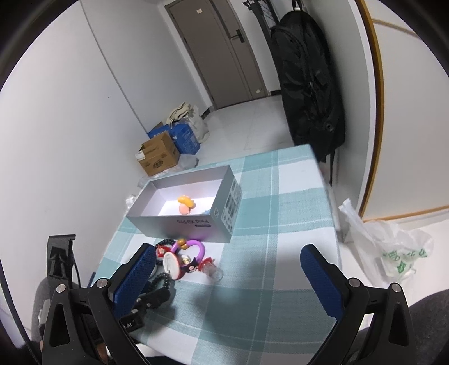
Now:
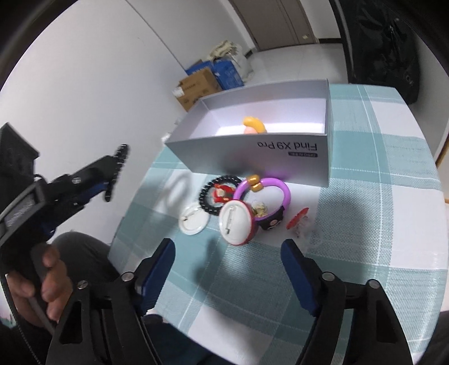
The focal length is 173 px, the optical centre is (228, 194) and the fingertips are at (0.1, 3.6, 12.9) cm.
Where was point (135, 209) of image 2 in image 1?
[106, 262]
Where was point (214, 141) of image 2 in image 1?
[154, 218]
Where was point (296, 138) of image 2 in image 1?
[195, 217]
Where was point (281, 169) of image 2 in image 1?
[196, 234]
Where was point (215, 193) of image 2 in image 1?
[158, 251]
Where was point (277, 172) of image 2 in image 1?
[197, 236]
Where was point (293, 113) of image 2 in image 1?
[212, 190]
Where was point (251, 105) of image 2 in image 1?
[184, 186]
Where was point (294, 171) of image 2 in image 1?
[207, 235]
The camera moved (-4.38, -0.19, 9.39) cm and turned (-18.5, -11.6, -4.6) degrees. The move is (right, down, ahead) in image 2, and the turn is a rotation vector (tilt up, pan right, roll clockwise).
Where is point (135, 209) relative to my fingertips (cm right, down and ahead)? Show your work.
Match in image 1: (106, 262)
Lens distortion: too large to triangulate
Depth by eye: about 26.0 cm
Right of the camera: about -15.6 cm
Down from the camera: about 2.5 cm
Offset = (right, down, depth) - fingertips = (-15.6, 2.5, 26.0) - (0.1, 3.6, 12.9) = (-15.7, -1.1, 13.1) cm
Between the fingers? no
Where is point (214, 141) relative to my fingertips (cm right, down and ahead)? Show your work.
Match in image 1: (154, 218)
Lens distortion: too large to triangulate
Depth by eye: about 15.5 cm
Right of the camera: about -1.3 cm
Down from the camera: about -4.9 cm
Offset = (right, down, depth) - fingertips = (-1.3, -4.9, 15.5) - (0.1, 3.6, 12.9) = (-1.4, -8.5, 2.6) cm
Between the fingers? no
